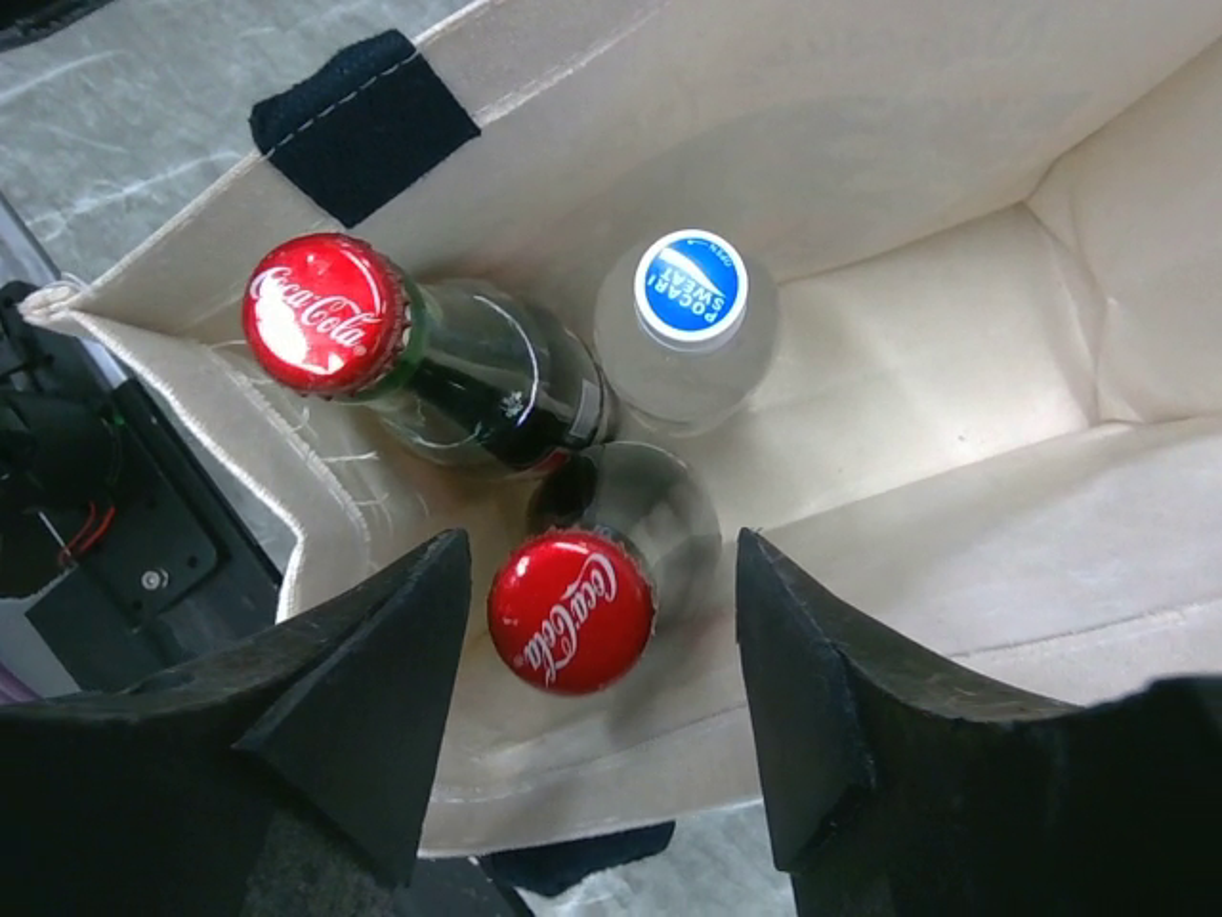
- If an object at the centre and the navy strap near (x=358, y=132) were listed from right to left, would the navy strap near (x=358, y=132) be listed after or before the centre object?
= after
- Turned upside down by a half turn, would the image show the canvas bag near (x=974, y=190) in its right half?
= no
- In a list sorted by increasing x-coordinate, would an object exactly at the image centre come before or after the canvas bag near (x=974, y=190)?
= before
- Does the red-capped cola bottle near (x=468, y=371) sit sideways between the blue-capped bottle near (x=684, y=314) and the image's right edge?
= no
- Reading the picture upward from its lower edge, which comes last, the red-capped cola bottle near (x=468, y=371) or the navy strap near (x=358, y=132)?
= the navy strap
